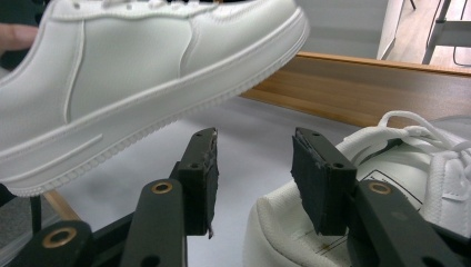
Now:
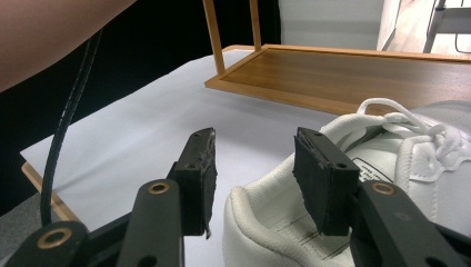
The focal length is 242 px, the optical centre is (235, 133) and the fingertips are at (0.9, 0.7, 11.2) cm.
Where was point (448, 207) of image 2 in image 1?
out of view
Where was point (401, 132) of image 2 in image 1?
[422, 146]
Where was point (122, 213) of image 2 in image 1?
[126, 213]
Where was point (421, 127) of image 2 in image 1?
[444, 142]
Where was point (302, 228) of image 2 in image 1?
[317, 240]
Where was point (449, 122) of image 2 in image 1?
[466, 137]
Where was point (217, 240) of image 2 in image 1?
[234, 245]
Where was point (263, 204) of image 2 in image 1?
[282, 213]
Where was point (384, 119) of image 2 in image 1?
[407, 132]
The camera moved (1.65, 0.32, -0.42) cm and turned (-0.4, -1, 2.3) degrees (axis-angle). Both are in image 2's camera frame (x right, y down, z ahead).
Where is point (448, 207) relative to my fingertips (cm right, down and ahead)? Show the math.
Same point in image 1: out of view, so can't triangulate
Depth ≈ 12.7 cm
Right of the camera = (x - centre x) * depth / focal length = (448 - 235) * 12.7 / 242 = 11.2 cm
Down from the camera = (y - centre y) * depth / focal length = (207 - 133) * 12.7 / 242 = 3.9 cm
Offset = (right, down, depth) - fingertips = (11.2, 3.9, 12.7) - (0.9, 0.7, 11.2) = (10.3, 3.2, 1.5) cm
Between the fingers? no
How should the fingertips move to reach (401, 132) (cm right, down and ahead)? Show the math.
Same point in image 1: (422, 146)
Lens distortion: small
With the camera's turn undone = (422, 146) rotated by (0.4, 1, -2.3) degrees = (429, 137)
Disparity in x = 429 - 401 = 28 px
Pixels from centre = 429 - 235 = 194 px
Depth = (focal length * move right - pixels from centre * move ahead) / disparity = (242 * 1.65 - 194 * (-0.42)) / 28 = (399.3 - (-81.48)) / 28 = 480.78 / 28 = 17.2 cm
Right of the camera ≈ 12.0 cm
Down from the camera ≈ 0.0 cm
Offset = (right, down, depth) - fingertips = (12.0, 0.0, 17.2) - (0.9, 0.7, 11.2) = (11.1, -0.7, 6.0) cm
Between the fingers? no
